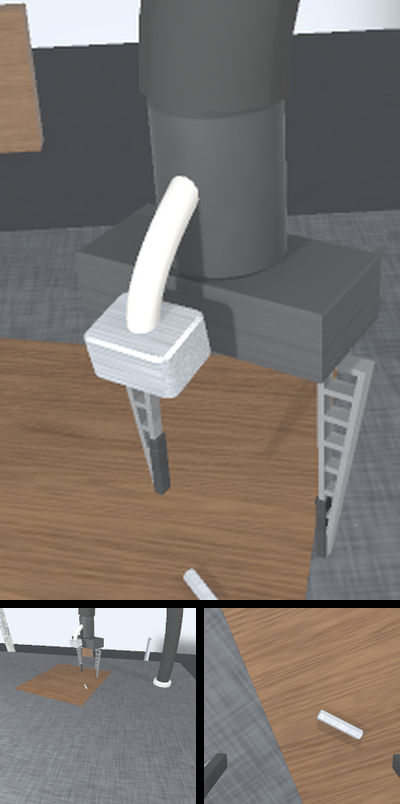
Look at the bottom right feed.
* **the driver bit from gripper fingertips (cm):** 7
